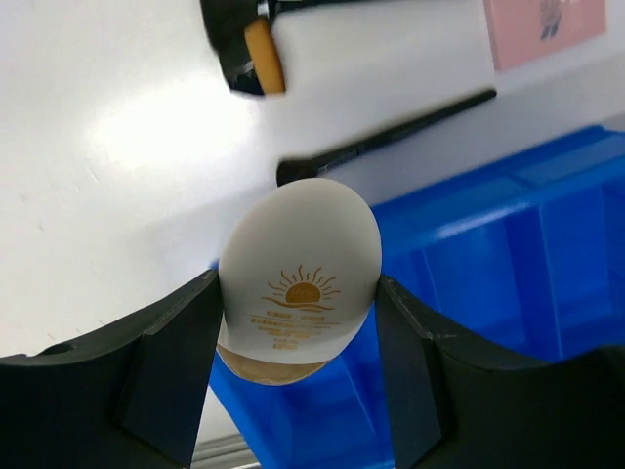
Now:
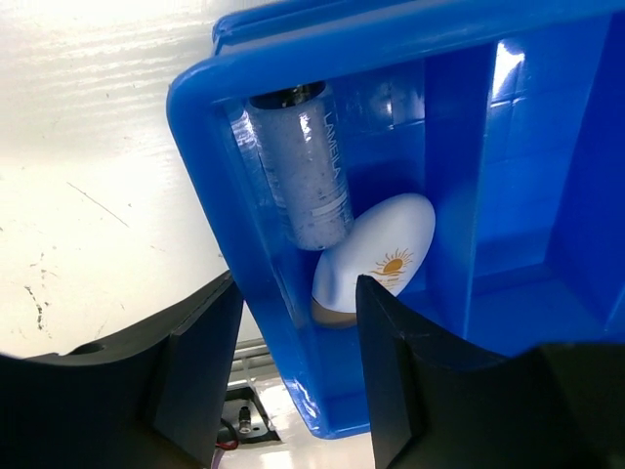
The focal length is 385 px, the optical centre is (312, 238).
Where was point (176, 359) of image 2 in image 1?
on the gripper
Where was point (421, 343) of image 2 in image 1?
on the gripper
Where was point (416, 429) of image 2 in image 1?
on the gripper
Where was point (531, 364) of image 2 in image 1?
on the gripper
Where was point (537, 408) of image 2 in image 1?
on the gripper
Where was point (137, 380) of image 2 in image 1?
on the gripper
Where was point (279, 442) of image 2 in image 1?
out of view
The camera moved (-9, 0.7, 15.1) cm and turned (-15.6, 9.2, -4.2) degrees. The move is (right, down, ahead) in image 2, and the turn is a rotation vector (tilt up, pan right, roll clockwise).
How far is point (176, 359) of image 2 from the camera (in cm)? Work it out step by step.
In image 1: it moves with the camera, so can't triangulate
Depth by eye ≈ 8.2 cm
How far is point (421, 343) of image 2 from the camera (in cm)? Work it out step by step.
In image 1: it moves with the camera, so can't triangulate
Depth by eye ≈ 8.0 cm
